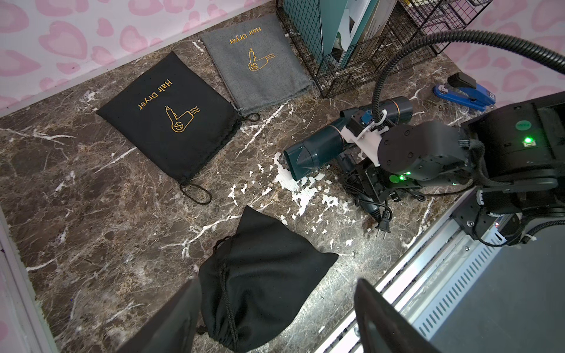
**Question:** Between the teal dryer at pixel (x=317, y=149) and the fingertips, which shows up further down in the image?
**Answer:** the fingertips

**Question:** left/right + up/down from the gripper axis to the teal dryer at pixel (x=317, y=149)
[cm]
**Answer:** right: 8.4 centimetres, then down: 4.6 centimetres

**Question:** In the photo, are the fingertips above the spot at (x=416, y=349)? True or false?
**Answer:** true

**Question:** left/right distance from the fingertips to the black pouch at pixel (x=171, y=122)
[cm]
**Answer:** left: 22.7 centimetres

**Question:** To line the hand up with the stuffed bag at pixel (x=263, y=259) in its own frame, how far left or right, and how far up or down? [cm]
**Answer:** left: 2.0 centimetres, then down: 16.9 centimetres

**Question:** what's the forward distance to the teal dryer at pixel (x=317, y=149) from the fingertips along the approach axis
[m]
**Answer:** 0.311 metres

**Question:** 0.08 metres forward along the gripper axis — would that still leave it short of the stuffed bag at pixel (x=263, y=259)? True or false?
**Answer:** true

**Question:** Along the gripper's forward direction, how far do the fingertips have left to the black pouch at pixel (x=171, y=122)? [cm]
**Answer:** 37.3 centimetres

